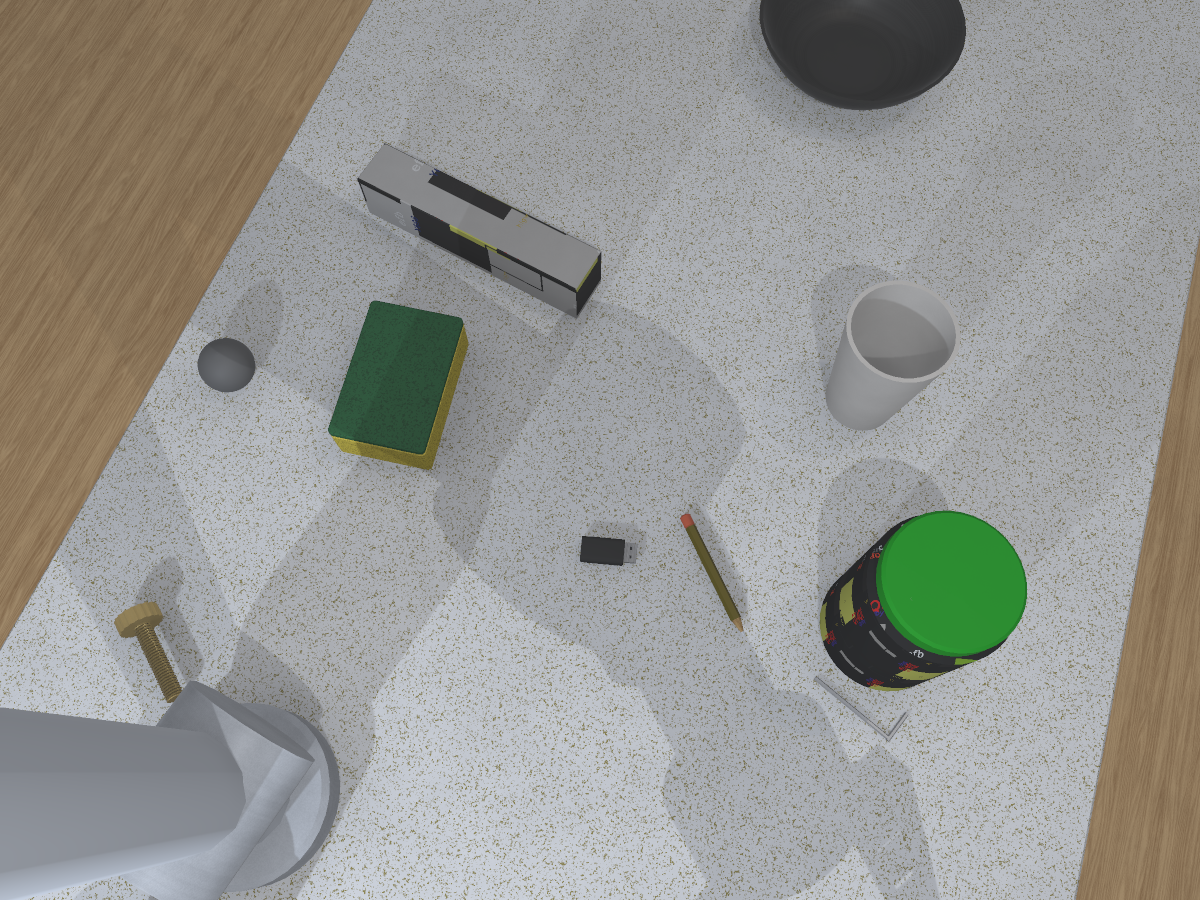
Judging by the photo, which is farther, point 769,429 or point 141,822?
point 769,429

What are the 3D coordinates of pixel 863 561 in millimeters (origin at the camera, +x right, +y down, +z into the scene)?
(156, 66, 590)

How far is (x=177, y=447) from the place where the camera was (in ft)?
2.399

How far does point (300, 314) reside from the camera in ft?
2.524

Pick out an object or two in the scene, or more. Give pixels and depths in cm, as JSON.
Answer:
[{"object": "pencil", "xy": [712, 571], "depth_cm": 69.4}, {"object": "box", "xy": [481, 230], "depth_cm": 74.2}]

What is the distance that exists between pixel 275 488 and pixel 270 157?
1.334 metres

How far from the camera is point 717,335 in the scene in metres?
0.765

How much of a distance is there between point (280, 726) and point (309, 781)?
1.55 inches

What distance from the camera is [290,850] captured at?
605 millimetres

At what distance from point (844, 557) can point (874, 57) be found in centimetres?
44.2

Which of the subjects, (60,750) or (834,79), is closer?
(60,750)

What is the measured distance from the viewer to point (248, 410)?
0.742m

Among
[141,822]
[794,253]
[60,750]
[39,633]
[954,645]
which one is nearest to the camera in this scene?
[60,750]

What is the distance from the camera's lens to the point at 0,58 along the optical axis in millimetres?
1938

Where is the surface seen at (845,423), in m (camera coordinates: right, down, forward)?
(0.181, -0.020, 0.735)

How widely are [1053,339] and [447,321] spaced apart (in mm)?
461

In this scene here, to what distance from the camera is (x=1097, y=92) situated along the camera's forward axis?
84.6 centimetres

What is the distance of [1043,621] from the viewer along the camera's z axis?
69.1 cm
